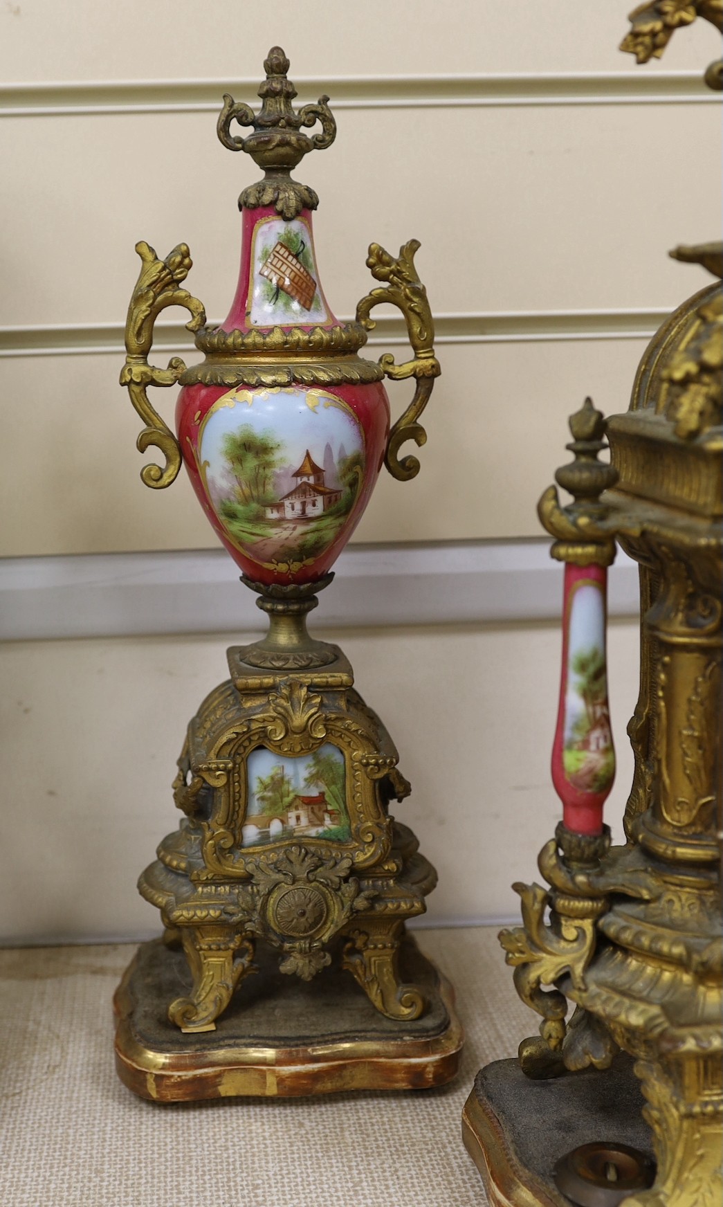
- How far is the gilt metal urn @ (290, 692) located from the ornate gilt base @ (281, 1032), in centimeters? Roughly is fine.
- 13 cm
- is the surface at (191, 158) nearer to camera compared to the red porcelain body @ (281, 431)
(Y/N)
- N
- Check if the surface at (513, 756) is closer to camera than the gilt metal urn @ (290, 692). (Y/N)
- N
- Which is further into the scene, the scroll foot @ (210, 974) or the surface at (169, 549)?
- the surface at (169, 549)
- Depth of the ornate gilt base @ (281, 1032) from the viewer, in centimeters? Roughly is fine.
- 73 cm
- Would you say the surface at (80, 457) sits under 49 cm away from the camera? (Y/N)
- N
